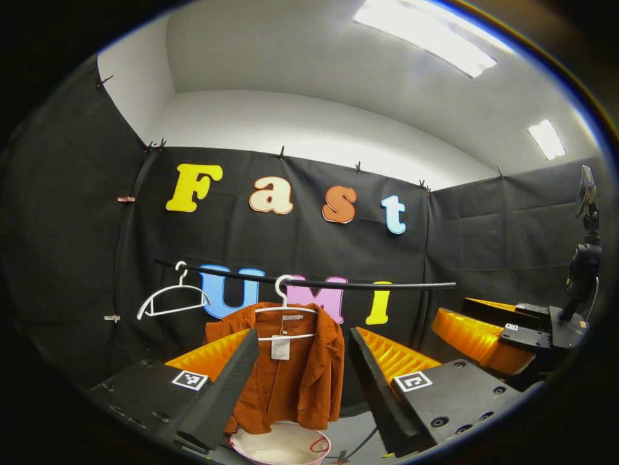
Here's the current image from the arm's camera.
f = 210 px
Input: closer to camera: the surface at (x=216, y=95) or the surface at (x=129, y=206)? Answer in a sentence.
Output: I'd say the surface at (x=129, y=206).
Input: How far is the surface at (x=379, y=156) from me, looking through this camera? Tell me briefly.
Output: About 6.0 feet from the camera.
Input: Let me check the distance from the surface at (x=218, y=95) to the surface at (x=379, y=156). Answer in a sentence.
Output: They're about 6.5 feet apart.
Input: What distance separates the surface at (x=398, y=166) from the camera? Answer in a sentence.
Output: I'd estimate 5.8 feet.
Input: depth from camera for the surface at (x=218, y=95)
Tell me briefly.
Output: Looks like 5.6 feet.
